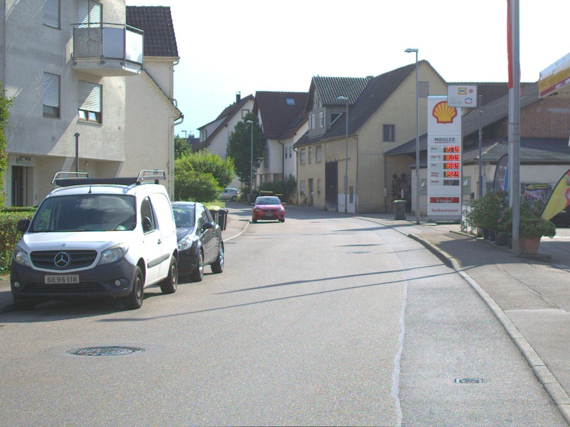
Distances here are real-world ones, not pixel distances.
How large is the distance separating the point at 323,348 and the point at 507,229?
1919 cm

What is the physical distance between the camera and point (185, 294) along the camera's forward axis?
19777mm

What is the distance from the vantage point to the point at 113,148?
4209 cm

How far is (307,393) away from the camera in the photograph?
961 centimetres

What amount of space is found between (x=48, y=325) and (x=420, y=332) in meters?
4.62

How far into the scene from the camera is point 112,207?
18.0 metres

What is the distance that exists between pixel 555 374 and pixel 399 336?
3.30 metres

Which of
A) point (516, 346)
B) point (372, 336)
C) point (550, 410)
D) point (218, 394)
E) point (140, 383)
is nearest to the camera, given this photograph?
point (550, 410)

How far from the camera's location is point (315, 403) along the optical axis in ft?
29.8

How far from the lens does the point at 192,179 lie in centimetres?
6614

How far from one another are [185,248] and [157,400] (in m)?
10.5

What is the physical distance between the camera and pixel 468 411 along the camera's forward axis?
8748mm

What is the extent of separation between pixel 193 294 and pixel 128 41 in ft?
69.6

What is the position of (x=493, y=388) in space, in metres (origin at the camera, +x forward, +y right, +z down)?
(10.00, 1.71, 1.42)

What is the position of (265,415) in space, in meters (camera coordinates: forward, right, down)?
(8.56, -0.14, 1.41)

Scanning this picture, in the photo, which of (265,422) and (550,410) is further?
(550,410)

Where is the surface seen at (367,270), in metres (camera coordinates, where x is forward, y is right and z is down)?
(25.51, 1.72, 1.19)

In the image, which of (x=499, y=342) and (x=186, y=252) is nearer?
(x=499, y=342)

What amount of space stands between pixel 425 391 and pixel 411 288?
1055 centimetres

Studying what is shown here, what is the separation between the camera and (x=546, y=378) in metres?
10.2

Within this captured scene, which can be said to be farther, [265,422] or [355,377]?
[355,377]

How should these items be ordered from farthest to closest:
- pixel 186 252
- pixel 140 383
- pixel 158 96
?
pixel 158 96
pixel 186 252
pixel 140 383

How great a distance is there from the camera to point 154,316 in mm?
15949
